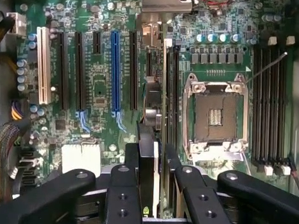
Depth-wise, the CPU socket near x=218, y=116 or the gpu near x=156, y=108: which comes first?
the gpu
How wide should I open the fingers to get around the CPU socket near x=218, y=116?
approximately 7.7 cm
